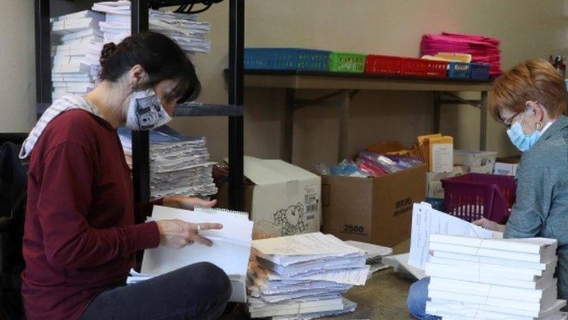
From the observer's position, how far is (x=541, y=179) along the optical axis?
7.38ft

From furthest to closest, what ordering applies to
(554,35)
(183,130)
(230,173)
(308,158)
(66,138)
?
(554,35), (308,158), (183,130), (230,173), (66,138)

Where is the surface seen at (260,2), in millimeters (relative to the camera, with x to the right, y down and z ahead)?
(-122, -815, 3954)

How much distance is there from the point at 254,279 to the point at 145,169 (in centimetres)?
53

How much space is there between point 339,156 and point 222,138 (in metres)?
0.66

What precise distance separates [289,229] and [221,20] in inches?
44.3

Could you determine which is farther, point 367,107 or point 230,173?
point 367,107

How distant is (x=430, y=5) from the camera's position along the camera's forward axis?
5331mm

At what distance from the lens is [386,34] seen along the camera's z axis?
4937 millimetres

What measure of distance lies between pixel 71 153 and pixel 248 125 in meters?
2.11

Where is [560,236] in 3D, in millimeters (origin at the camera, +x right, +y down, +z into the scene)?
(830, 230, 2263)

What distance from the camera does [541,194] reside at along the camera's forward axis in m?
2.26

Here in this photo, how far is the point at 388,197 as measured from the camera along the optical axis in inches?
145

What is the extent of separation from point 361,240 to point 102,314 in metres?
1.77

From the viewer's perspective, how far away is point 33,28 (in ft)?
9.62

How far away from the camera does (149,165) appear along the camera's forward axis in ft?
8.61

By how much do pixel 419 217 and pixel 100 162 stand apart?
1.30 m

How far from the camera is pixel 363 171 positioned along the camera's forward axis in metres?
3.85

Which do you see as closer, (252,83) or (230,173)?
(230,173)

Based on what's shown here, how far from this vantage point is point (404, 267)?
2.98 m

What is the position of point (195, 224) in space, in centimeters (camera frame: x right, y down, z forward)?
(-26, 19, 220)

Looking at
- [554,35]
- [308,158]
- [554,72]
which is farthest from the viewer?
[554,35]
